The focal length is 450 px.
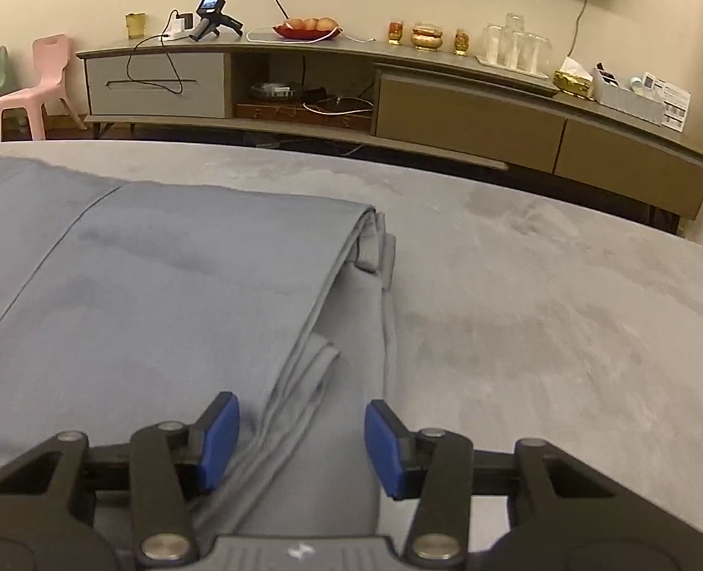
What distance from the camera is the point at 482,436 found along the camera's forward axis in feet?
0.58

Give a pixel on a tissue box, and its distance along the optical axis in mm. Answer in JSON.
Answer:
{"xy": [573, 79], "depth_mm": 1355}

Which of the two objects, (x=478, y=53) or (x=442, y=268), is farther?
(x=478, y=53)

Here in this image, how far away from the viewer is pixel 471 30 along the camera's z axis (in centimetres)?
147.2

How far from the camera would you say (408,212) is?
12.79 inches

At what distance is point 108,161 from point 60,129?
7.055 feet

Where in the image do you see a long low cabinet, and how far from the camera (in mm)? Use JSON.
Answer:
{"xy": [464, 116], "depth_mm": 1313}

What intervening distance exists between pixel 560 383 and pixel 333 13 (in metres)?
1.73

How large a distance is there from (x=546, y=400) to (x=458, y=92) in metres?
1.28

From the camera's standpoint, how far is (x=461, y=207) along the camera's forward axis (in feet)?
1.13

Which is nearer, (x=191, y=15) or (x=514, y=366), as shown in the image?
(x=514, y=366)

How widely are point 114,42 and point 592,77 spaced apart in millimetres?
1947

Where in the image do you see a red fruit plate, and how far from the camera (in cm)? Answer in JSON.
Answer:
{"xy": [305, 28], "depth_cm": 145.1}

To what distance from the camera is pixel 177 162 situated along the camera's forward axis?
1.205ft

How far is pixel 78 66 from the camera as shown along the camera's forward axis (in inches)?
70.98

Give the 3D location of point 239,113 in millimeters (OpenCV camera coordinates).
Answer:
(-378, -613, 1492)

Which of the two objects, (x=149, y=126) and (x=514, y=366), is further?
(x=149, y=126)

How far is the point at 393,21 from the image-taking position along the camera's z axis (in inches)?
59.51

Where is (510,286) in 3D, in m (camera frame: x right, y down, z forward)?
(0.097, 0.000, 0.265)

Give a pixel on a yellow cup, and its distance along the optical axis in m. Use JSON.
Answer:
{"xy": [135, 25], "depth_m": 1.630}

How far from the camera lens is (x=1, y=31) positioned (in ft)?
5.54
